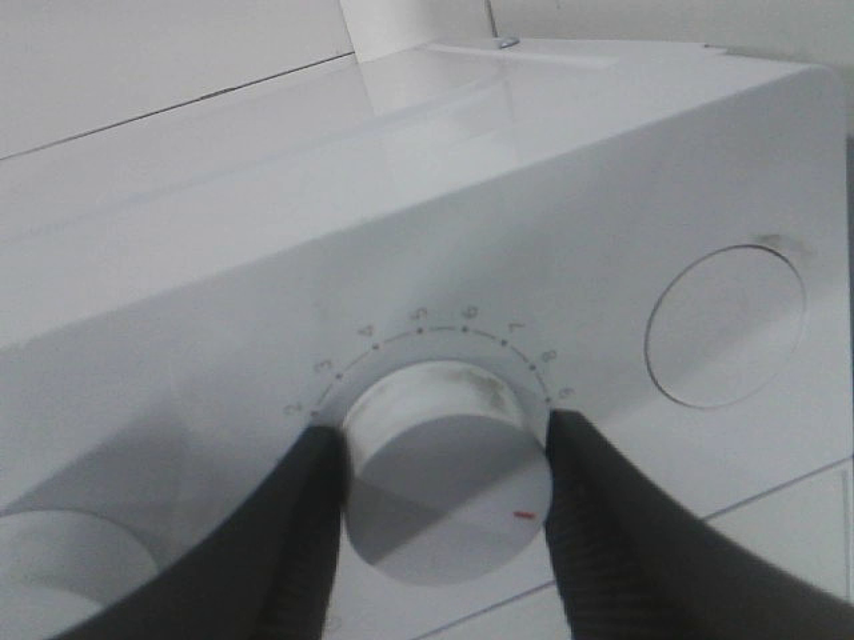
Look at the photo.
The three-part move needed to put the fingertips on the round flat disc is 0.06 meters right, 0.02 meters up and 0.02 meters forward.
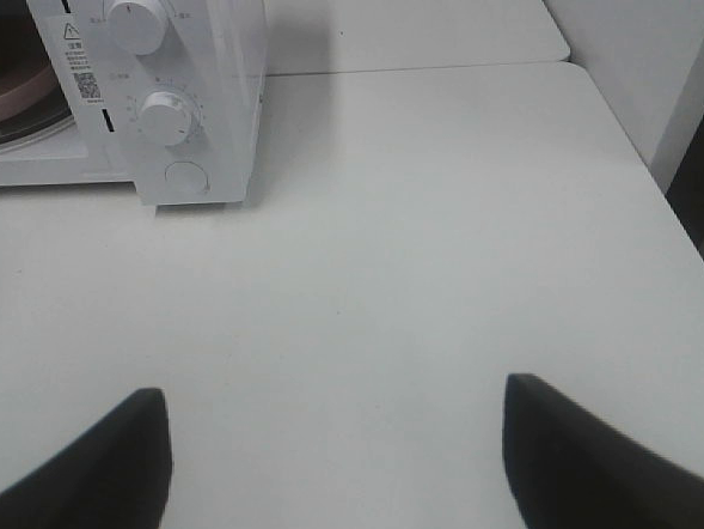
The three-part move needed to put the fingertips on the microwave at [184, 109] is 0.10 meters left, 0.02 meters up and 0.36 meters forward.
